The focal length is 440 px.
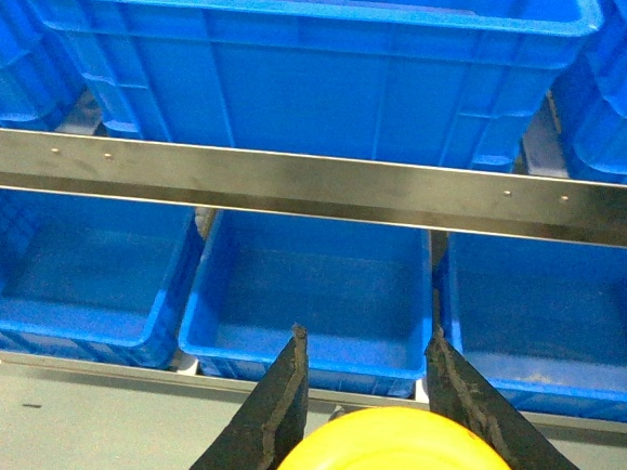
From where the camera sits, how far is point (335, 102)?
37.2 cm

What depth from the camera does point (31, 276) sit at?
3.166 feet

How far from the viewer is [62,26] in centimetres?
34.9

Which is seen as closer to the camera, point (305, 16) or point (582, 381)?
point (305, 16)

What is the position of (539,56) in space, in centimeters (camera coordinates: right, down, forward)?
(16.5, -13.0, 31.6)

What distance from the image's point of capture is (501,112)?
36.2 centimetres

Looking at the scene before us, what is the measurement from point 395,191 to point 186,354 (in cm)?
58.8

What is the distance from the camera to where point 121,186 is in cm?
49.9

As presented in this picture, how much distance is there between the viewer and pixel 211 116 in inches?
15.83

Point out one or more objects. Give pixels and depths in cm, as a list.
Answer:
- yellow button (395, 458): 6.4 cm

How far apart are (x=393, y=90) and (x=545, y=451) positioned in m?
0.331

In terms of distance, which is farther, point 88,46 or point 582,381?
point 582,381

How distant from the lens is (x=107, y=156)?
0.458 meters

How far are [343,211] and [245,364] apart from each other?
380 mm

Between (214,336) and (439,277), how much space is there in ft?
1.509

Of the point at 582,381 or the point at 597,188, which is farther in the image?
the point at 582,381

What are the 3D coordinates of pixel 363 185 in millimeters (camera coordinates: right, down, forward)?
(51, -50, 444)

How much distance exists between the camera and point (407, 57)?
13.02 inches
